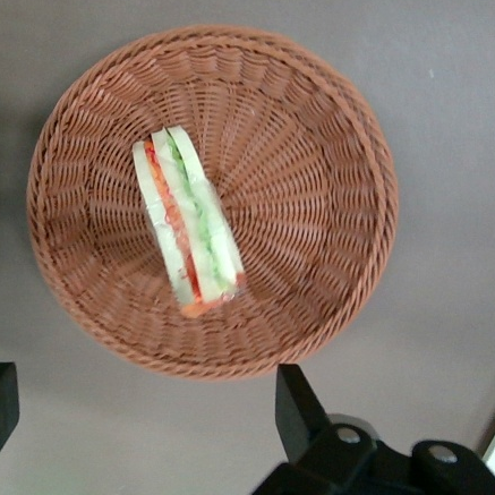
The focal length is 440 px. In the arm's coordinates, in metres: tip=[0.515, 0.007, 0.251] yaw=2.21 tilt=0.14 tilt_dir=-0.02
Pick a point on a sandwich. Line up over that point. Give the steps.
Sandwich: at (190, 222)
Where the gripper would land: (181, 249)
Error right in the picture ≈ 0.006 m
Error up in the picture ≈ 0.014 m
Picture right, in the arm's axes = (cos(yaw), sin(yaw)) = (cos(2.21), sin(2.21)) = (-0.597, 0.803)
Picture up, in the arm's axes = (-sin(yaw), cos(yaw)) = (-0.803, -0.597)
Move = error right × picture right + error up × picture up = 0.006 × (-0.597, 0.803) + 0.014 × (-0.803, -0.597) = (-0.015, -0.004) m
New position = tip + move = (0.515, 0.007) + (-0.015, -0.004) = (0.500, 0.003) m
Length of the move = √((-0.015)² + (-0.004)²) = 0.016 m
Already lined up (within 0.02 m)? 0.016 < 0.02, so yes
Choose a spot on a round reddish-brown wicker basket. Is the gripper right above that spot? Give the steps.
Round reddish-brown wicker basket: at (305, 178)
Where the gripper would land: (181, 249)
Error right in the picture ≈ 0.099 m
Error up in the picture ≈ 0.034 m
Picture right, in the arm's axes = (cos(yaw), sin(yaw)) = (cos(2.21), sin(2.21)) = (-0.597, 0.803)
Picture up, in the arm's axes = (-sin(yaw), cos(yaw)) = (-0.803, -0.597)
Move = error right × picture right + error up × picture up = 0.099 × (-0.597, 0.803) + 0.034 × (-0.803, -0.597) = (-0.086, 0.059) m
New position = tip + move = (0.515, 0.007) + (-0.086, 0.059) = (0.429, 0.066) m
Length of the move = √((-0.086)² + 0.059²) = 0.104 m
Lined up (within 0.02 m)? 0.104 ≥ 0.02, so no
